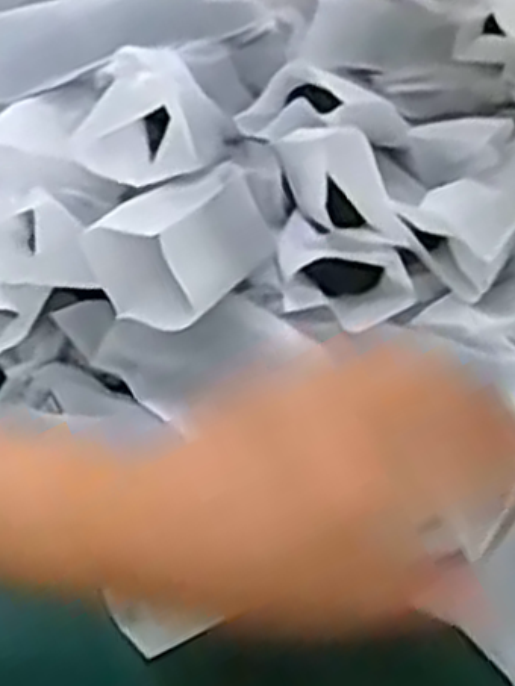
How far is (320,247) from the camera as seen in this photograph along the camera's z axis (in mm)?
441

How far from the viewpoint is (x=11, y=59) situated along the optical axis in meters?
0.473

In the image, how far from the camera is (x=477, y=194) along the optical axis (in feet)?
1.485

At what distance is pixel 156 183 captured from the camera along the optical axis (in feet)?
1.427

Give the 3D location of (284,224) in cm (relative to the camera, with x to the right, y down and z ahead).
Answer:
(1.1, -5.0, 47.3)

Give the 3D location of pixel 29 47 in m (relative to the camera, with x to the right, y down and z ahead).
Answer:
(-0.096, -0.125, 0.471)

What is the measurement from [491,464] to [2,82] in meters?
0.270

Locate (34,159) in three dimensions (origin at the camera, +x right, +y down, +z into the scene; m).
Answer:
(-0.088, -0.072, 0.440)

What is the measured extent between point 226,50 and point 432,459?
0.222 m

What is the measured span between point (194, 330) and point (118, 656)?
23.6cm

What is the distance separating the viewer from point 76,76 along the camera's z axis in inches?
18.66

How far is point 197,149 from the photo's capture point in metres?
0.441

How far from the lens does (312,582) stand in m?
0.335

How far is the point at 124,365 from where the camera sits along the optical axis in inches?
17.31

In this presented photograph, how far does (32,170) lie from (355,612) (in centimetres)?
21.6

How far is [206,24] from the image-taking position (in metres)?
0.471
